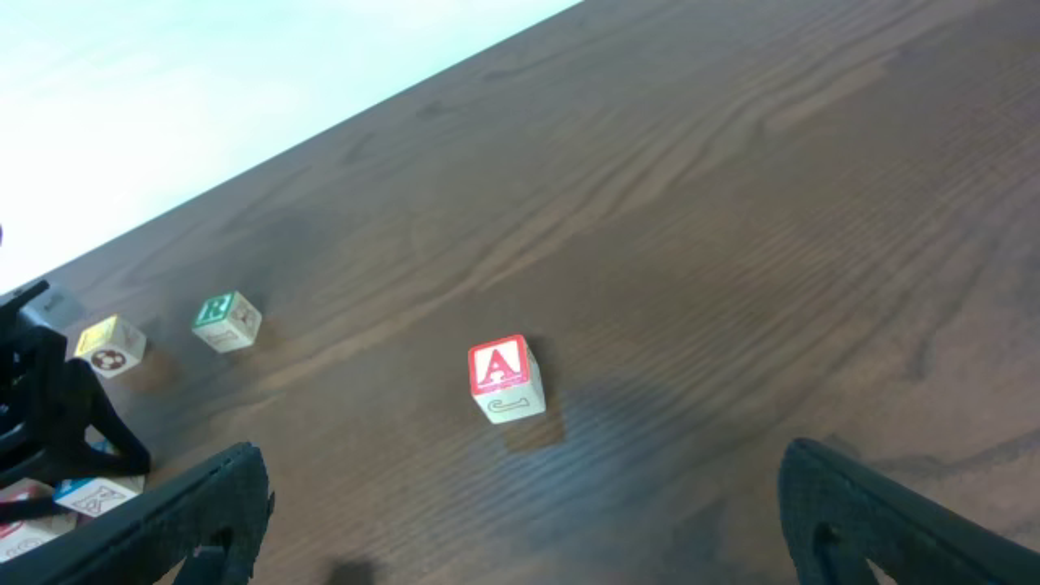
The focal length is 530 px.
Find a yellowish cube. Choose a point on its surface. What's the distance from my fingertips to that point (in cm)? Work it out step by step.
Where the fingertips would meet: at (514, 483), depth: about 9.5 cm
Yellowish cube: at (108, 345), depth: about 38.6 cm
Ahead = object depth - fingertip depth = 38.6 - 9.5 = 29.1 cm
Right of the fingertips: about -30.1 cm
Down from the fingertips: about 0.6 cm
Distance = sqrt(ahead^2 + right^2 + down^2) = sqrt(29.1^2 + (-30.1)^2 + 0.6^2) = 41.9 cm
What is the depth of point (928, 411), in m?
0.21
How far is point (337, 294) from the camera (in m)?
0.39
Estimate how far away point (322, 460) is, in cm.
29.2
